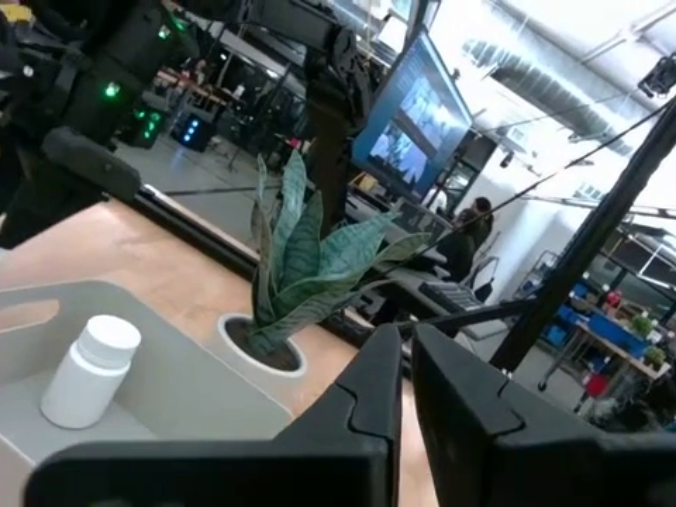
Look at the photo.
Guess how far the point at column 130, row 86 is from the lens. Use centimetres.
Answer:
34.9 centimetres
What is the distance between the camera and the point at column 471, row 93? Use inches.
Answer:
172.5 inches
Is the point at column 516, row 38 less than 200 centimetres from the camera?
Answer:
no
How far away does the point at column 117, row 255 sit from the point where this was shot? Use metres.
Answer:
0.590 metres
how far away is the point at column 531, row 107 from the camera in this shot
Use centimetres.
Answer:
435.3 centimetres
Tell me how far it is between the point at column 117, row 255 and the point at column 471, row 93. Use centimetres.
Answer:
439.2 centimetres
